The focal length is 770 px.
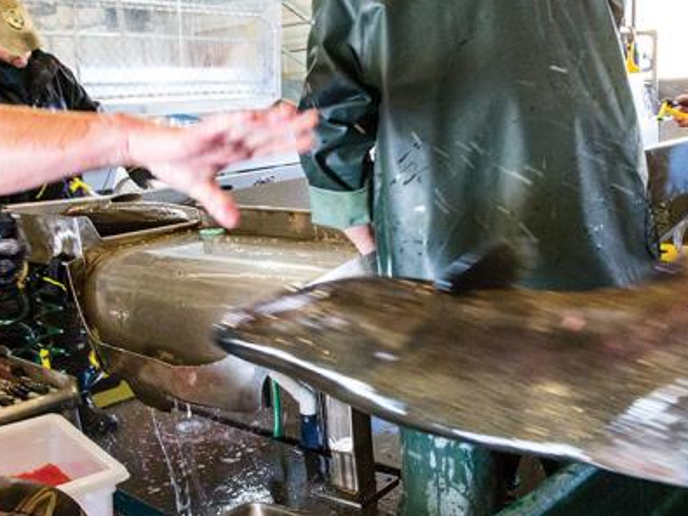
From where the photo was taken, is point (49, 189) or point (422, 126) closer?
point (422, 126)

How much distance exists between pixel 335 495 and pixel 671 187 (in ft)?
7.87

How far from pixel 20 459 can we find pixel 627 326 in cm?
185

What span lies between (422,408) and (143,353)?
7.68 feet

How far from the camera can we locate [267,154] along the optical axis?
1189 millimetres

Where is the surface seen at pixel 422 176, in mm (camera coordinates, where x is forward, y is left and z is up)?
(1902, -204, 196)

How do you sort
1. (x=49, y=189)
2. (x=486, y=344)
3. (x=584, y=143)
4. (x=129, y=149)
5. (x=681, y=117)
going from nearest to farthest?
(x=486, y=344) → (x=129, y=149) → (x=584, y=143) → (x=681, y=117) → (x=49, y=189)

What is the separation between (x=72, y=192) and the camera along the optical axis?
4245 mm

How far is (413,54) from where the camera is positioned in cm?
186

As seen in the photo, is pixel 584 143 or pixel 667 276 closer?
pixel 667 276

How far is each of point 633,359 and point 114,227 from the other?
2904 millimetres

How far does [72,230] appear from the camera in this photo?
10.4 ft

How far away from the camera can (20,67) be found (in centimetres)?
440

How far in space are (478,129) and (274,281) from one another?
988 millimetres

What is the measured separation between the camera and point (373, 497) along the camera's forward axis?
104 inches

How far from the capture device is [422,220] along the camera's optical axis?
75.5 inches

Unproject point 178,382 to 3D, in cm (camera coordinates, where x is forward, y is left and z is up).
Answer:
(310, 62, -49)

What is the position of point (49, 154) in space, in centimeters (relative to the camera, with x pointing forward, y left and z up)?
(116, 40, 14)

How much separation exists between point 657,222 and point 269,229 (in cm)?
202

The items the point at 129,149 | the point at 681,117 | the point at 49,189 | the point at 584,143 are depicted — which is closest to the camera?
the point at 129,149

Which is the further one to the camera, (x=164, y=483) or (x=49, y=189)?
(x=49, y=189)

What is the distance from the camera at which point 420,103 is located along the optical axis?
6.17ft

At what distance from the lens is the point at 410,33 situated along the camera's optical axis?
6.08 feet
